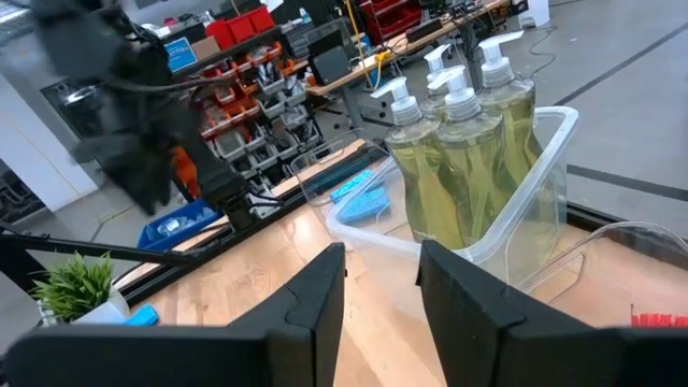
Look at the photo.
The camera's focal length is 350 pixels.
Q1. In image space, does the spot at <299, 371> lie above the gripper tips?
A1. No.

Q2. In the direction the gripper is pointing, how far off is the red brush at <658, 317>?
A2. I'd say 12.6 centimetres.

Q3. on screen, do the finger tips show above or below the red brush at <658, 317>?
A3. In the photo, the finger tips are above the red brush at <658, 317>.

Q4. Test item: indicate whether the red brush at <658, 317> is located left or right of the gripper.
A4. Right!

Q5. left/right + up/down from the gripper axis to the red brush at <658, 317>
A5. It's 23.8 centimetres to the right and 13.0 centimetres down.

